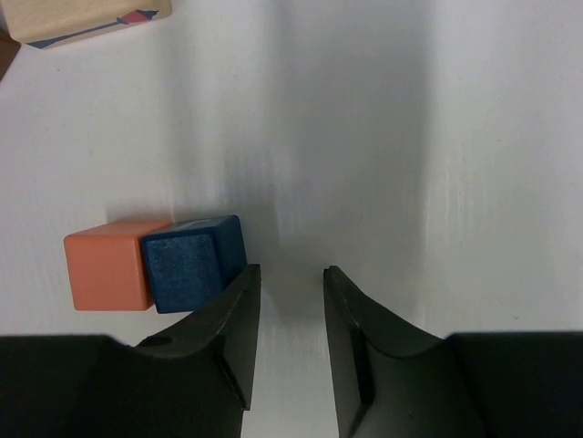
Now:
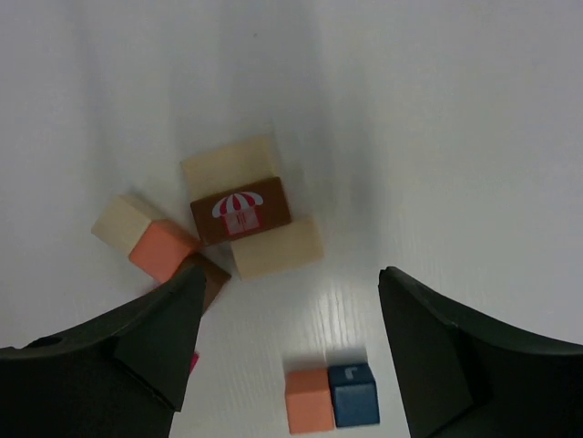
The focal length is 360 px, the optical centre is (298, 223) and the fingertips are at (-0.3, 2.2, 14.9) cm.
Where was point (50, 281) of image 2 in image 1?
out of view
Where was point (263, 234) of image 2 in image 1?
out of view
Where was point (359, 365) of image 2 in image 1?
[211, 218]
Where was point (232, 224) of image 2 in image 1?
out of view
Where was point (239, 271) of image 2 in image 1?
out of view
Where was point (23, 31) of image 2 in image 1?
out of view
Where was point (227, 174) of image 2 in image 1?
out of view
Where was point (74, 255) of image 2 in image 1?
out of view
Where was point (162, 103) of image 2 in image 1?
out of view
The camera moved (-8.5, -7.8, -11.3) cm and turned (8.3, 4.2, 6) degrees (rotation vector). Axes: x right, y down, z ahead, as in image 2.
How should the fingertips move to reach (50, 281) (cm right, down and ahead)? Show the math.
Same point in image 1: out of view, so can't triangulate
Estimated depth ≈ 26.0 cm
Right of the camera ≈ -18.2 cm
Down from the camera ≈ 4.2 cm
Offset = (right, down, depth) - fingertips = (-18.2, 4.2, 26.0) - (-0.3, 2.2, 14.9) = (-17.9, 2.0, 11.1) cm
Is that point where the fingertips would close? no
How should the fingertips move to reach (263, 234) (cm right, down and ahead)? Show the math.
Same point in image 1: out of view, so can't triangulate
Estimated depth ≈ 24.2 cm
Right of the camera = (x - centre x) × depth / focal length = (263 - 298) × 24.2 / 360 = -2.4 cm
Down from the camera = (y - centre y) × depth / focal length = (234 - 223) × 24.2 / 360 = 0.7 cm
Offset = (right, down, depth) - fingertips = (-2.4, 0.7, 24.2) - (-0.3, 2.2, 14.9) = (-2.1, -1.5, 9.3) cm
Is that point where the fingertips would close? no
